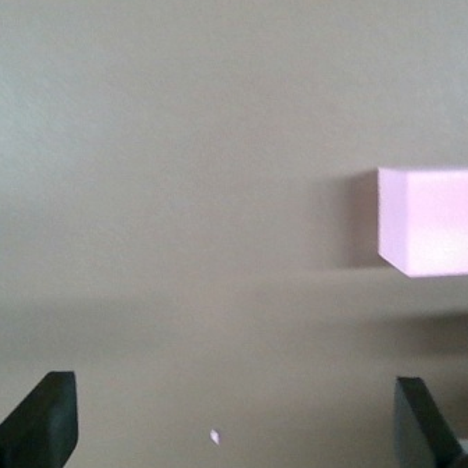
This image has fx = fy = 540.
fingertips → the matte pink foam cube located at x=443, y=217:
19.1 centimeters
